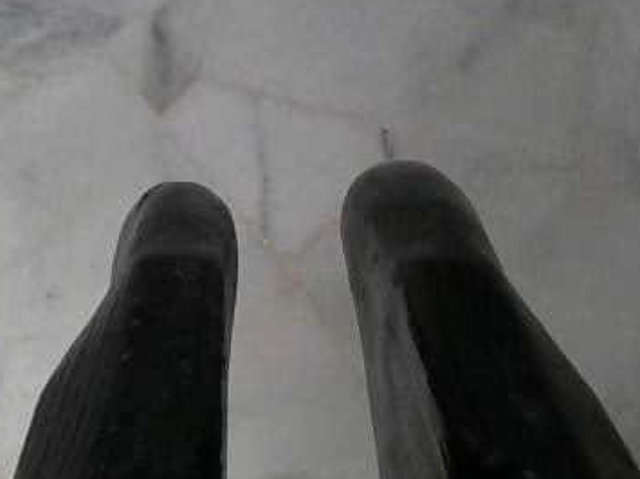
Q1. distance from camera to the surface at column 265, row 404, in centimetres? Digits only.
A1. 67.5

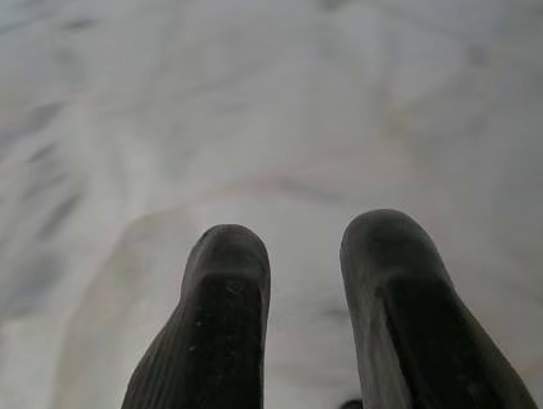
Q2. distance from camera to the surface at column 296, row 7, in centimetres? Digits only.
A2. 81.3

